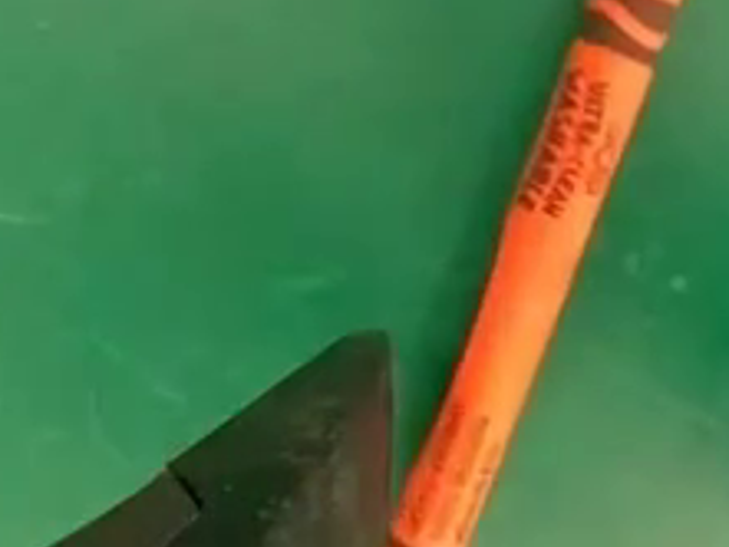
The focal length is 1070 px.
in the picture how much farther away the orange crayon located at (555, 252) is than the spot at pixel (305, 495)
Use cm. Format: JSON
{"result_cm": 3.1}
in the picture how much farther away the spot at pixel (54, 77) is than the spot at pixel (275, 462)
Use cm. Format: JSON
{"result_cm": 3.8}
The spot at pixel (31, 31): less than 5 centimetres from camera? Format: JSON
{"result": false}
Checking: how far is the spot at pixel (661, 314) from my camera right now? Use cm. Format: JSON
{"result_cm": 11.3}
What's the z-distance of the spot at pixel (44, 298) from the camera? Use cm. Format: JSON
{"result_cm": 12.1}
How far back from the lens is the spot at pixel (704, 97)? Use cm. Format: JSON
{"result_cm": 10.9}
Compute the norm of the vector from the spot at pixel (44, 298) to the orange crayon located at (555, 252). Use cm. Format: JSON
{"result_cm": 5.6}
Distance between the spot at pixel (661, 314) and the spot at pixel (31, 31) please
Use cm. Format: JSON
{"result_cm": 7.3}
